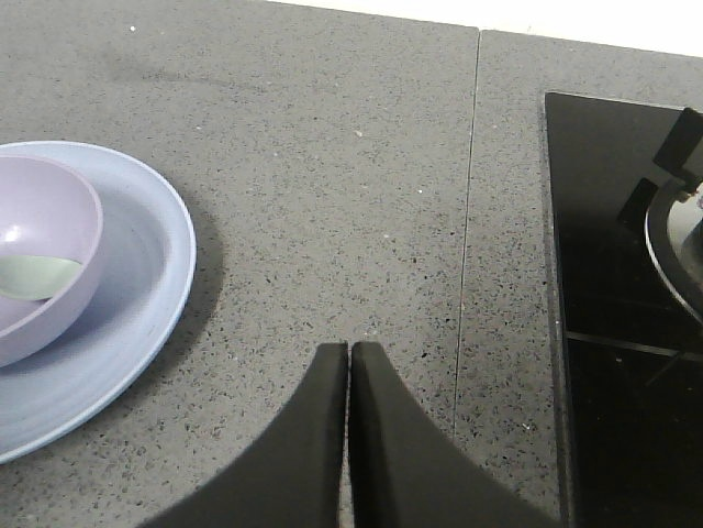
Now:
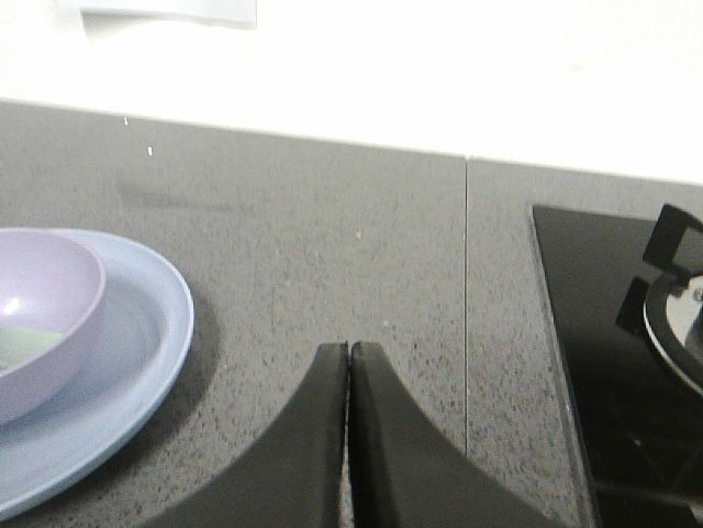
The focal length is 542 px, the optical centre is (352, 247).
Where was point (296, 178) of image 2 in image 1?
[292, 61]
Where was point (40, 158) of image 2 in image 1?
[16, 40]
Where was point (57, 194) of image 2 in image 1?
[41, 85]
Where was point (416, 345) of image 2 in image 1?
[416, 260]
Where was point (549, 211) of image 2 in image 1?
[563, 101]
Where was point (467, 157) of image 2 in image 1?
[479, 31]
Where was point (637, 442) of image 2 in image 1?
[619, 360]
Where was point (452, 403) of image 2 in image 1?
[446, 320]
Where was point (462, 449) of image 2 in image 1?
[455, 366]
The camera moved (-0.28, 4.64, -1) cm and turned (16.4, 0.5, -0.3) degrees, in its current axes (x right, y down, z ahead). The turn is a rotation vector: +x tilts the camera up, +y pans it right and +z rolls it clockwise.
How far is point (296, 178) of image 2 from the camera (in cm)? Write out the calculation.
Same point in image 1: (292, 61)
Lens distortion: small
Without the rotation = (292, 61) rotated by (-16.4, -0.5, 0.3) degrees = (291, 223)
Disparity in y = 223 - 178 = 45 px
Pixels from centre = 223 - 247 = -24 px
Depth = (focal length · move down - pixels from centre · move ahead) / disparity = (542 · 4.64 - (-24) · (-1)) / 45 = (2514.88 - 24) / 45 = 2490.88 / 45 = 55.4 cm
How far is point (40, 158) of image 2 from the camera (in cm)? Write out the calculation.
Same point in image 1: (16, 40)
Lens distortion: small
Without the rotation = (16, 40) rotated by (-16.4, -0.5, 0.3) degrees = (32, 202)
Disparity in y = 202 - 158 = 44 px
Pixels from centre = 202 - 247 = -45 px
Depth = (focal length · move down - pixels from centre · move ahead) / disparity = (542 · 4.64 - (-45) · (-1)) / 44 = (2514.88 - 45) / 44 = 2469.88 / 44 = 56.1 cm
